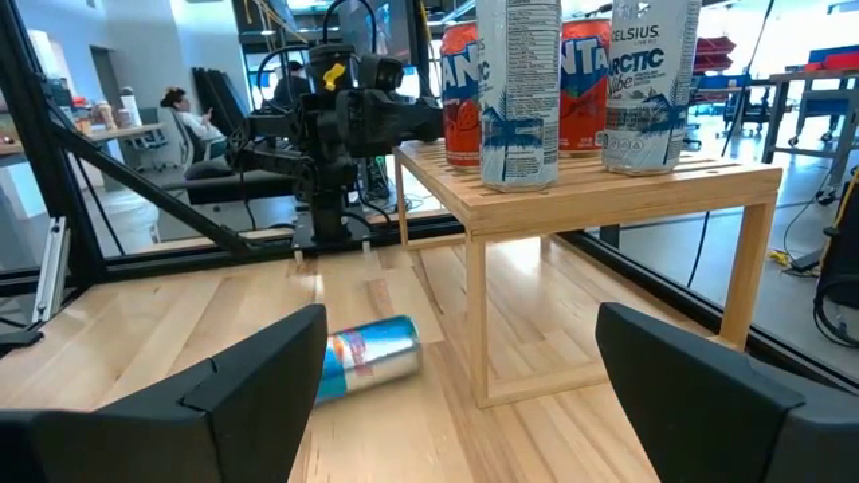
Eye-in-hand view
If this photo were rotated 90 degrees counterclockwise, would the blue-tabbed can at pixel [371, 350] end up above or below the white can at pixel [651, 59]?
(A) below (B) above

A

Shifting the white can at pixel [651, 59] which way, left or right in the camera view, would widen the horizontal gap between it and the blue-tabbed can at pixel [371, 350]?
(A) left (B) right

B

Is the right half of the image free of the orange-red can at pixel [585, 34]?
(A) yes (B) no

B

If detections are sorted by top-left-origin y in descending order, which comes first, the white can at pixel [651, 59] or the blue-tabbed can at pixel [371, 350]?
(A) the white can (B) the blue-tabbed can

B

